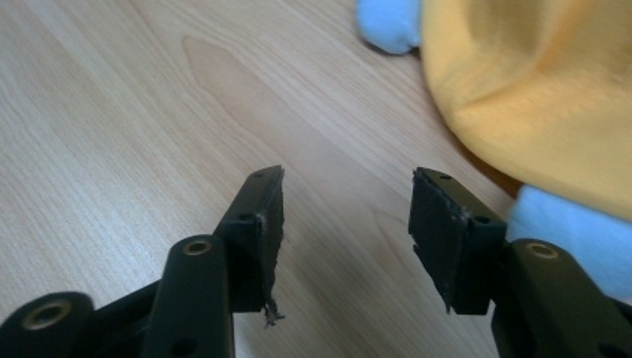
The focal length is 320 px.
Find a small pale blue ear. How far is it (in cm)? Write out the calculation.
Position in the image: (386, 18)
Edge pixels: (358, 26), (419, 26)
Apparent size = 419 - 358 = 61 px
Real size: about 2.8 cm
Depth = focal length * real size / apparent size = 320 * 2.8 / 61 = 14.7 cm
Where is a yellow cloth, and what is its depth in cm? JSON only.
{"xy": [528, 58], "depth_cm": 11.5}
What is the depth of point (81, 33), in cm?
16.6
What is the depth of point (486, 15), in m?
0.128
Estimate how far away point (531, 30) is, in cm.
11.3
